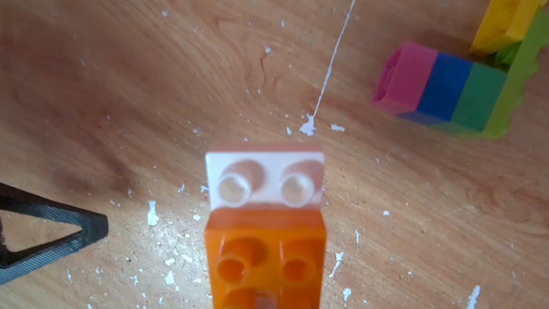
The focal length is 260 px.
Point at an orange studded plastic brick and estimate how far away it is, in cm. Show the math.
Position in the image: (265, 246)
Opposite edges: (213, 304), (319, 305)
Size in the image = √((319 - 213)² + (305 - 304)²) = 106 px
Actual size ≈ 3.1 cm
Depth = focal length · actual size / size in the image = 260 · 3.1 / 106 = 7.6 cm
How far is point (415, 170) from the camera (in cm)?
18.7
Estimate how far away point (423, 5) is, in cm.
17.1
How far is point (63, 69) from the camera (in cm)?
20.5
